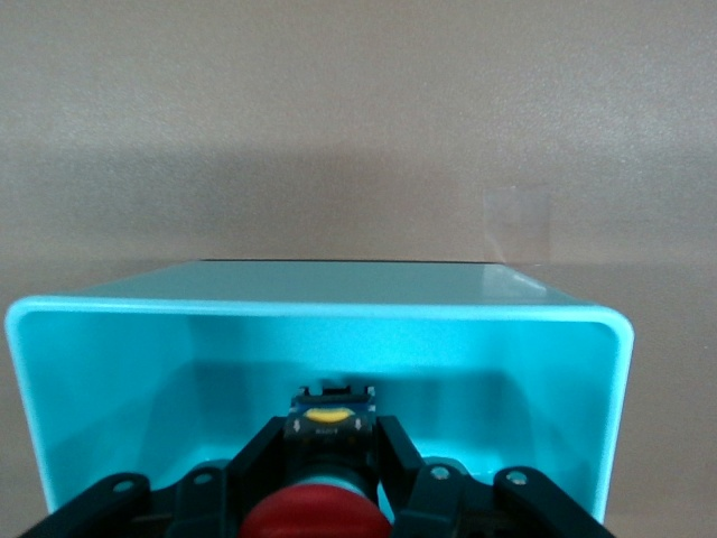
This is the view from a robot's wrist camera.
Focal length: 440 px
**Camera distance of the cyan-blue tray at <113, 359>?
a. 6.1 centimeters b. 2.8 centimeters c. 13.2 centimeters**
c. 13.2 centimeters

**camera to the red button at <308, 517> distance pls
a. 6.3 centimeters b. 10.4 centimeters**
b. 10.4 centimeters

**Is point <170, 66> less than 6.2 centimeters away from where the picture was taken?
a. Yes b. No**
b. No

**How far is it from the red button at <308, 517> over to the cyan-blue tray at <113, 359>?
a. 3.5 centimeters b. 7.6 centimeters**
b. 7.6 centimeters

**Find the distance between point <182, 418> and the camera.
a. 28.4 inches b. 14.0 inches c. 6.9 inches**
c. 6.9 inches

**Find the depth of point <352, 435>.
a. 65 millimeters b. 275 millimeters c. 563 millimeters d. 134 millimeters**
d. 134 millimeters

